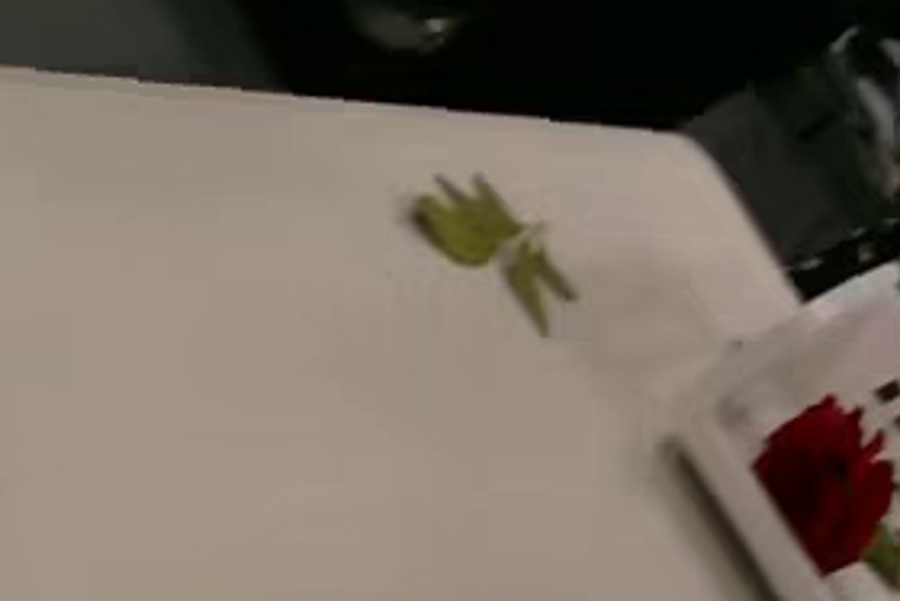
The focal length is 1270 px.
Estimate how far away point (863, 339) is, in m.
0.947
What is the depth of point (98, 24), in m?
2.010
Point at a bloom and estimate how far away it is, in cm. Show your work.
Pixel: (824, 470)
Opposite edges: (794, 418), (872, 535)
Size in pixels = √((872 - 794)² + (535 - 418)²) = 141 px
Physical size ≈ 8.7 cm
Distance from the camera = focal length × physical size / size in pixels = 1270 × 8.7 / 141 = 78.4 cm
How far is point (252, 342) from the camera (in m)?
0.550
